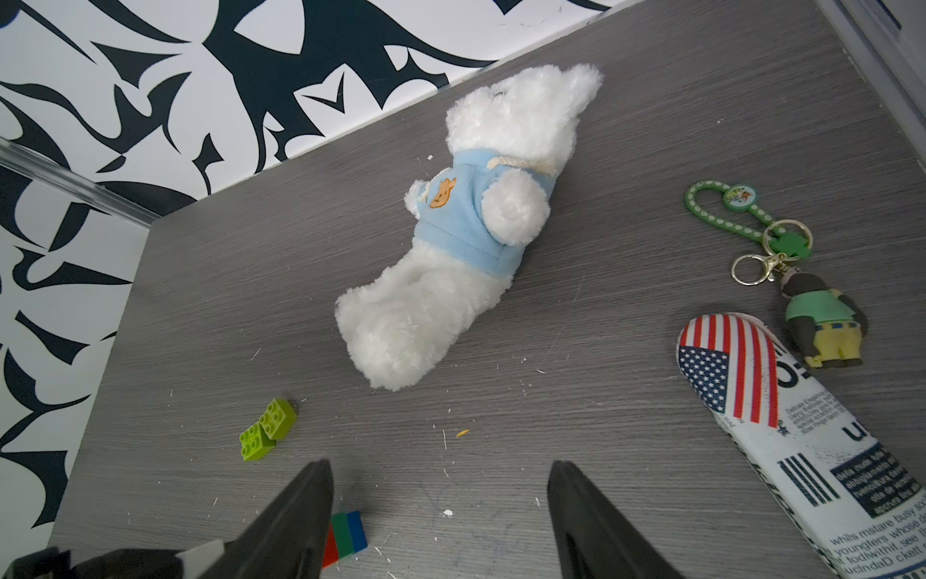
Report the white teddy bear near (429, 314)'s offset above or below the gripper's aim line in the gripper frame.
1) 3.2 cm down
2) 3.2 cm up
1
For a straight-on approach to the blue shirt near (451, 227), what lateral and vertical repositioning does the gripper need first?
0.2 cm to the right; 0.9 cm up.
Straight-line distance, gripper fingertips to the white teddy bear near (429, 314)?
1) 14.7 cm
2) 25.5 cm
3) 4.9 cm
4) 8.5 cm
1
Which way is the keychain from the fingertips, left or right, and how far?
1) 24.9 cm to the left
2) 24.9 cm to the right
2
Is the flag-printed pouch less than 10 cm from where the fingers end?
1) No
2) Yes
1
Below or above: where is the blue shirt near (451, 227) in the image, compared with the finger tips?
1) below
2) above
2
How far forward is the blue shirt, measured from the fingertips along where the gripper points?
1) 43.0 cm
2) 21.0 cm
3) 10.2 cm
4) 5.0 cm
2
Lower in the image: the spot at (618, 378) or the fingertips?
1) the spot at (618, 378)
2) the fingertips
2
